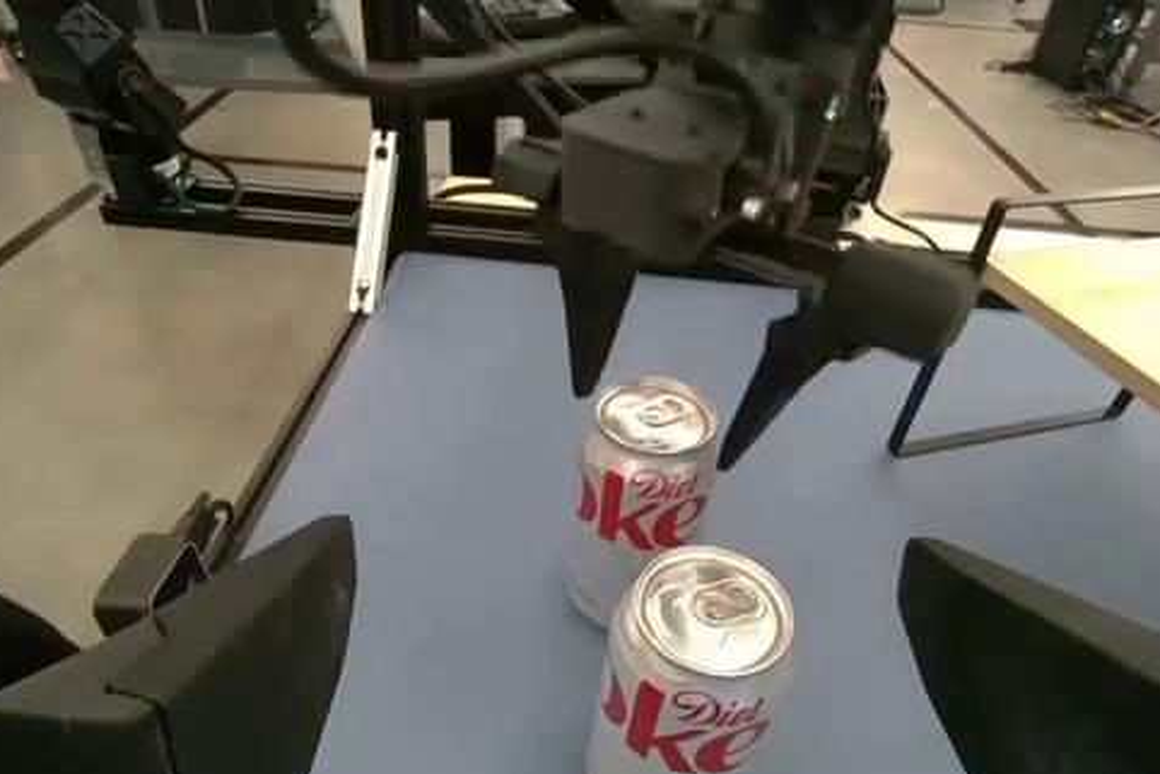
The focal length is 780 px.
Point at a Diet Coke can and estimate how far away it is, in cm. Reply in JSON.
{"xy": [647, 493], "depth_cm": 33.7}
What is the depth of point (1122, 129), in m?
3.822
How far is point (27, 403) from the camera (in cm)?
175.6
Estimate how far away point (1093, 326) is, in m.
0.383
